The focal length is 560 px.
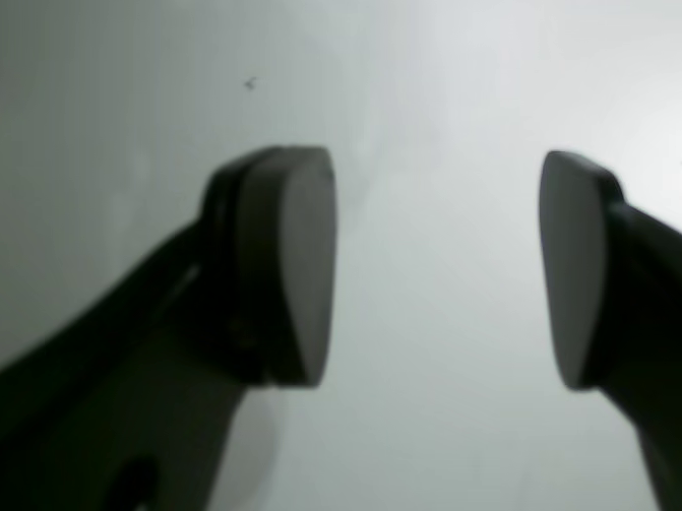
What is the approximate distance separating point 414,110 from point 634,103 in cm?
11.4

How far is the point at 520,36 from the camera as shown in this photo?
0.852ft

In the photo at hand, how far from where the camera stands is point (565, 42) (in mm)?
261

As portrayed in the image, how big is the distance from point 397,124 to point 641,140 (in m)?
0.123

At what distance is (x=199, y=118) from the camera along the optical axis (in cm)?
24.5

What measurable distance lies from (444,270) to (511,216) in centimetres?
4.1

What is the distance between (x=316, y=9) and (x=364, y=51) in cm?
2.8

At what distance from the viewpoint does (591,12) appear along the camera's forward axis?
0.264m

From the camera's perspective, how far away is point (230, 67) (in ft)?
0.810

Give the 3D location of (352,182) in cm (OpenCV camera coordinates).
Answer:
(0.6, -3.3, 24.9)

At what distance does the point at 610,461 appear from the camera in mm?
233

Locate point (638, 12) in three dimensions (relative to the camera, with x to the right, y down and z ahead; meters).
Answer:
(0.156, -0.128, 0.266)

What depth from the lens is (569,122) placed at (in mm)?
256

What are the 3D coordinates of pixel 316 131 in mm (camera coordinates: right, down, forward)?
(-10, -55, 251)

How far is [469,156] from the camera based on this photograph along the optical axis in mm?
252

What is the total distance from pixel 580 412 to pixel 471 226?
9.6 centimetres

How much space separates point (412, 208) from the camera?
0.248 meters
